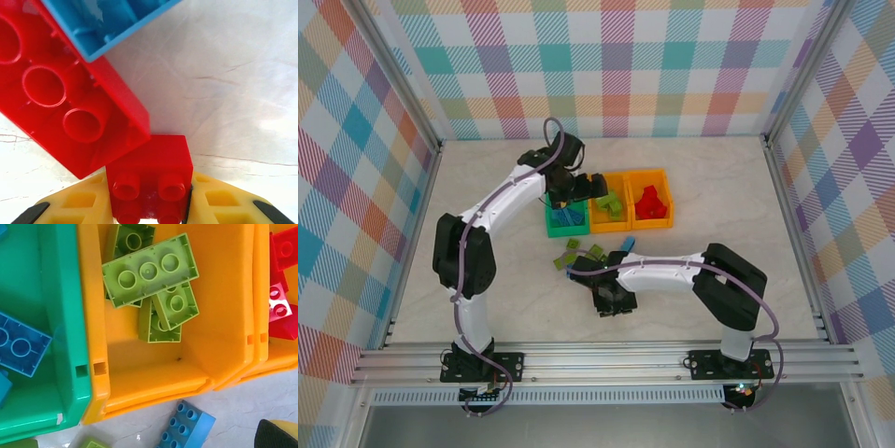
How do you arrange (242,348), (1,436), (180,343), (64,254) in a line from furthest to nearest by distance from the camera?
(180,343)
(242,348)
(1,436)
(64,254)

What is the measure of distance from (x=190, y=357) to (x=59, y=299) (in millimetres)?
146

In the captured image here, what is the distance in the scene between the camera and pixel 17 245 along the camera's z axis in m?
0.182

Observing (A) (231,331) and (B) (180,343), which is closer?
(A) (231,331)

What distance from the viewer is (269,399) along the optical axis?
1.104 feet

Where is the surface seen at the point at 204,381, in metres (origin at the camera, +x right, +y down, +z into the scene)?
(0.046, 0.038, 0.227)

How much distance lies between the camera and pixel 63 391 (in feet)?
0.569

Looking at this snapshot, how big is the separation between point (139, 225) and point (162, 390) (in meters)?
0.127

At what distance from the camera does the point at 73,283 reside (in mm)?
132

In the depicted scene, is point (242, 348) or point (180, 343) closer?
point (242, 348)

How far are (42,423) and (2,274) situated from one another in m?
0.108

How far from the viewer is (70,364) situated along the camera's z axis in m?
0.140

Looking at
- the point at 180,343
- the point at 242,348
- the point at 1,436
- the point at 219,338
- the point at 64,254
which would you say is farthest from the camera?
the point at 180,343

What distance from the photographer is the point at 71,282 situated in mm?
132

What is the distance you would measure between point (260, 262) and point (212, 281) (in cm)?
3.8

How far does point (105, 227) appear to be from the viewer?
0.681ft

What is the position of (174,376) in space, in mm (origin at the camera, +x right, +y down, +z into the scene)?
(21, 33, 225)

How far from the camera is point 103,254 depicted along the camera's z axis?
0.207 m

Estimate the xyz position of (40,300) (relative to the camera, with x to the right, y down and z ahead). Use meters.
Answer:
(-0.083, -0.027, 0.195)

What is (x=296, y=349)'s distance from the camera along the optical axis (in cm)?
29.0

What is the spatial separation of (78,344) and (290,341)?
246 mm

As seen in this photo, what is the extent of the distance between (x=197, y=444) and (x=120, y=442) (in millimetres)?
72

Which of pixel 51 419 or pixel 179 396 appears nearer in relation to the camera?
pixel 51 419
